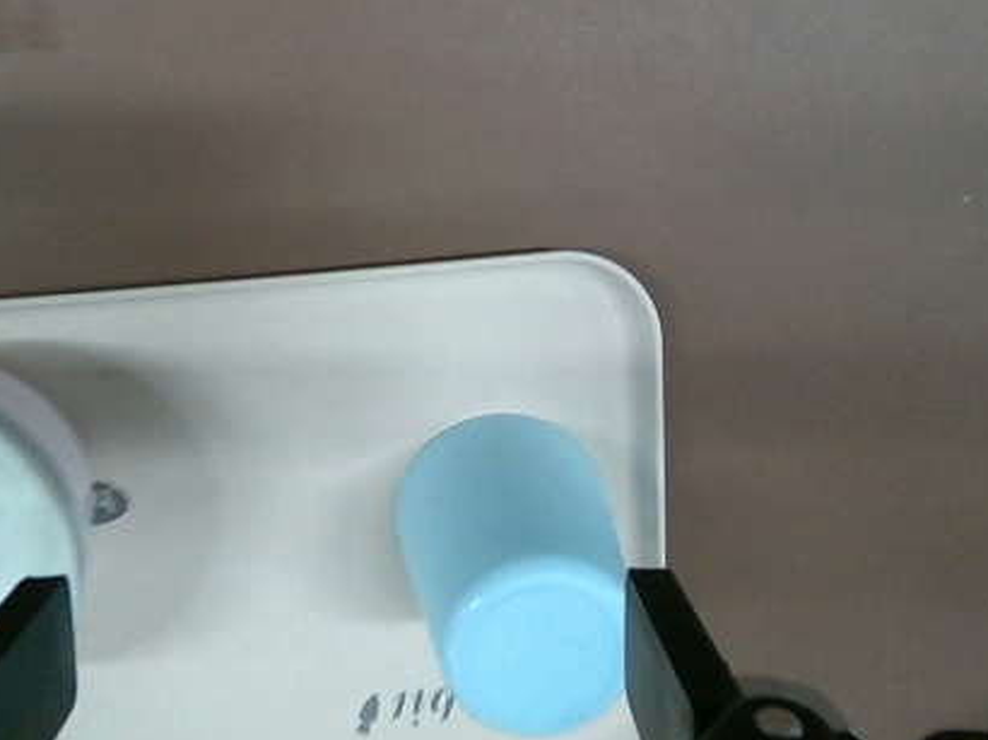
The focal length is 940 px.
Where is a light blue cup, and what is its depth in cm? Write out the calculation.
Position in the image: (504, 521)
Edge pixels: (477, 420), (558, 730)
Apparent span = √((558 - 477)² + (730 - 420)²) = 320 px
True span ≈ 9.9 cm
Distance = focal length × true span / apparent span = 940 × 9.9 / 320 = 29.1 cm
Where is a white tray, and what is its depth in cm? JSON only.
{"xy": [256, 413], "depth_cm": 32.2}
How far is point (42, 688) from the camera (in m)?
0.137
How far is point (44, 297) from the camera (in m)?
0.307
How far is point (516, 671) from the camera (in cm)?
25.3
